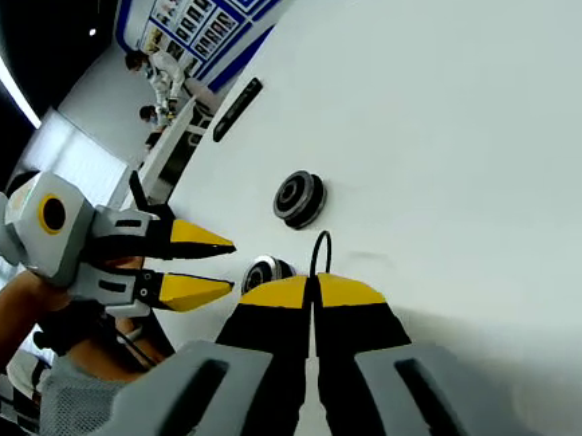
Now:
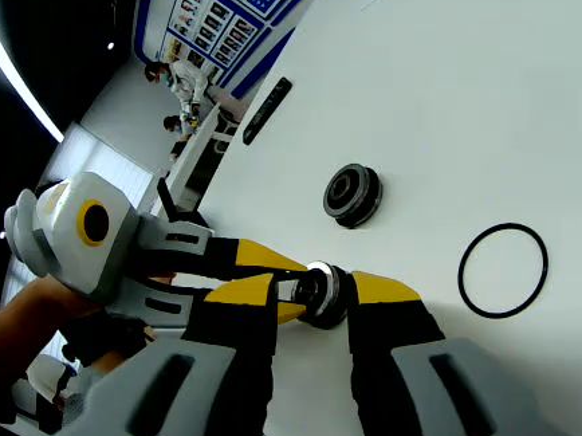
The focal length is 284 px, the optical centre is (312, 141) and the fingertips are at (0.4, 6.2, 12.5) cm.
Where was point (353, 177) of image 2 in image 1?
[299, 184]
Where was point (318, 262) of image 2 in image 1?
[265, 255]
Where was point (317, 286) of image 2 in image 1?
[262, 277]
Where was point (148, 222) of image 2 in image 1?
[100, 213]
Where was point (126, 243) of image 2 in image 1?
[83, 232]
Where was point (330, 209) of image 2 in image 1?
[278, 211]
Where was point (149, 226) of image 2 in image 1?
[101, 216]
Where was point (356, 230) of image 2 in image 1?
[300, 230]
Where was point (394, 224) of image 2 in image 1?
[336, 226]
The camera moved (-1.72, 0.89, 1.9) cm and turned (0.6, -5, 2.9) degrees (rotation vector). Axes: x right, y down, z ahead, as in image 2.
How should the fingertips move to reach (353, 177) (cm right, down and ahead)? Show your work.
In image 1: (299, 184)
Lens distortion: small
Corrected for the turn = (299, 184) rotated by (-0.6, 5, -2.9) degrees = (326, 187)
Parallax in x = 326 − 353 = -27 px
Pixels from centre = 326 − 312 = 14 px
Depth = (focal length × move right − pixels from centre × move ahead) / parallax = (284 × (-1.72) − 14 × 1.9) / (-27) = (-488.48 − 26.6) / (-27) = -515.08 / (-27) = 19.1 cm
Right of the camera = (x − centre x) × depth / focal length = (353 − 312) × 19.1 / 284 = 2.8 cm
Down from the camera = (y − centre y) × depth / focal length = (177 − 141) × 19.1 / 284 = 2.4 cm
From the fingertips = (right, down, depth) − fingertips = (2.8, 2.4, 19.1) − (0.4, 6.2, 12.5) = (2.4, -3.8, 6.6) cm
Between the fingers? no
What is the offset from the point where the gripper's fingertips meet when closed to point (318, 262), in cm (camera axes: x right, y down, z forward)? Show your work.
In image 1: (265, 255)
Lens distortion: too large to triangulate
Depth ≈ 16.8 cm
Right of the camera ≈ 0.4 cm
Down from the camera ≈ 7.6 cm
From the fingertips = (right, down, depth) − fingertips = (0.4, 7.6, 16.8) − (0.4, 6.2, 12.5) = (0.0, 1.4, 4.3) cm
Between the fingers? no
